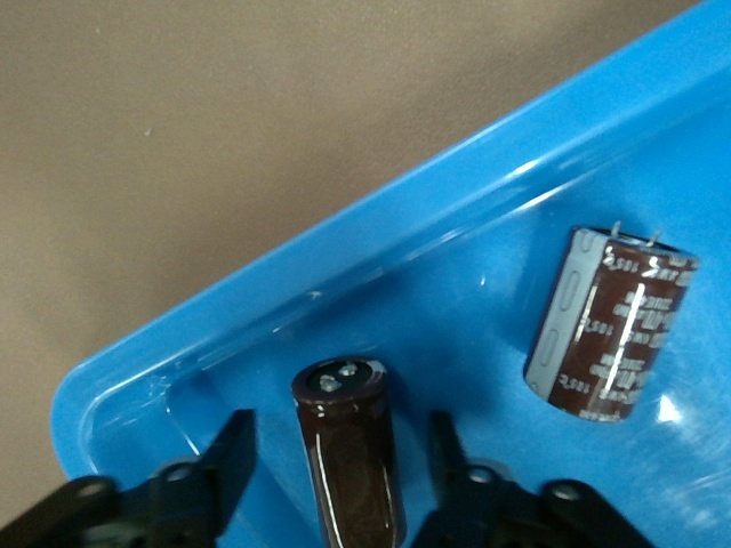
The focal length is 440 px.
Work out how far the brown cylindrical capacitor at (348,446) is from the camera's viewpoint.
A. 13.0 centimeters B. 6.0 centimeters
A.
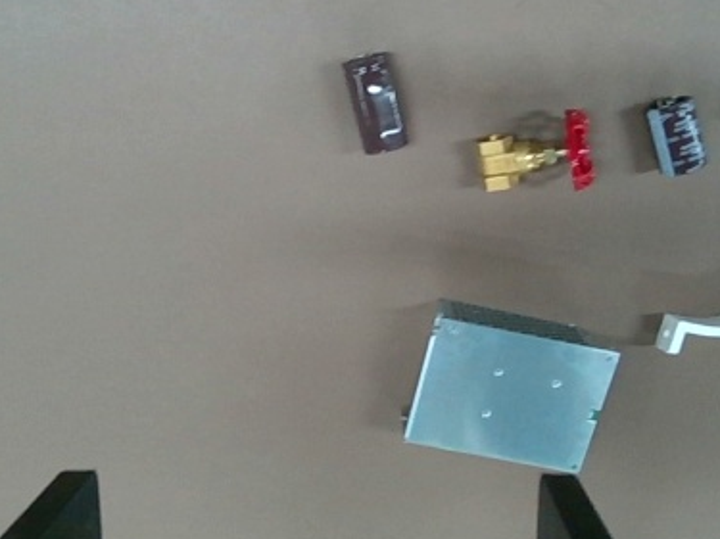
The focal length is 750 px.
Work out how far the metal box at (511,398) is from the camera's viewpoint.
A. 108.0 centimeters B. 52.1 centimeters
B.
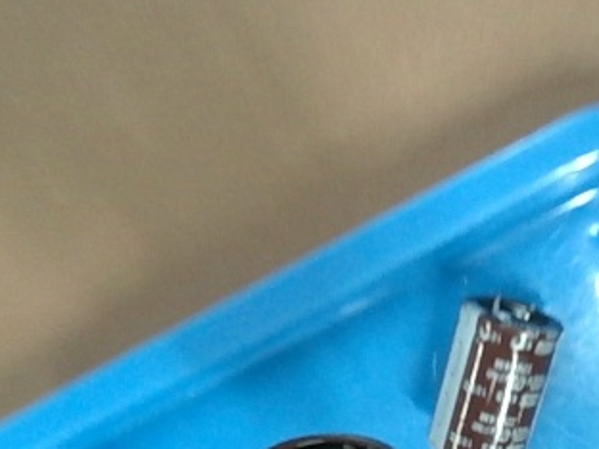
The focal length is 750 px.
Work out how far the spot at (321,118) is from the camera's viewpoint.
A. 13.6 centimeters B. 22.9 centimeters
B.
